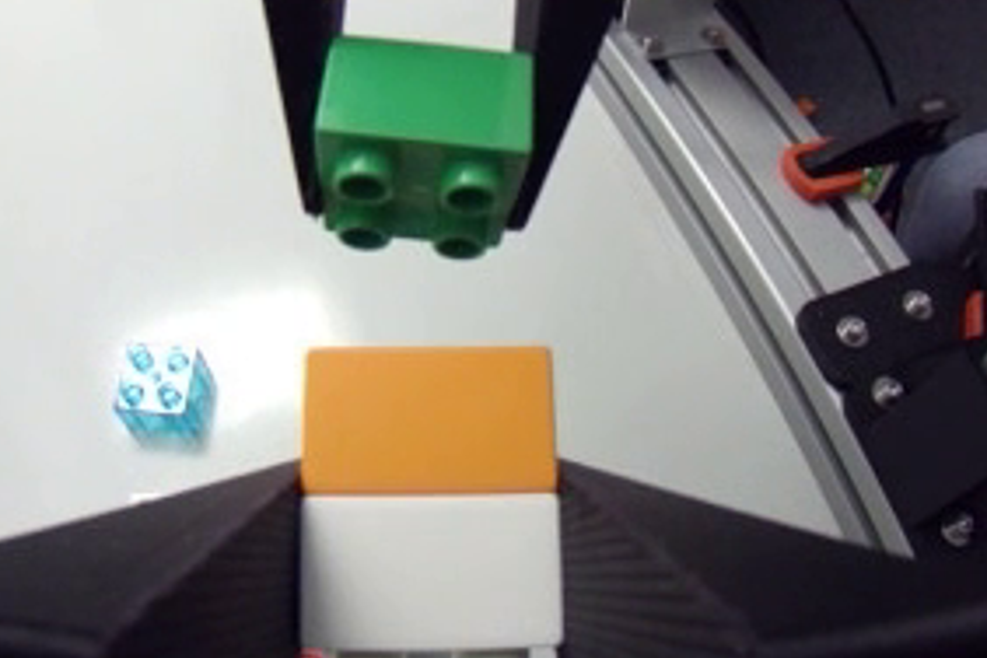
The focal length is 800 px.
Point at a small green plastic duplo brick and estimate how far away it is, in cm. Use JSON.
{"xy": [421, 138], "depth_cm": 11.1}
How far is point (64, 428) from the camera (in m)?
0.311
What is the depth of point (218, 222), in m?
0.375
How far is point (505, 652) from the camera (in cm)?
8.9
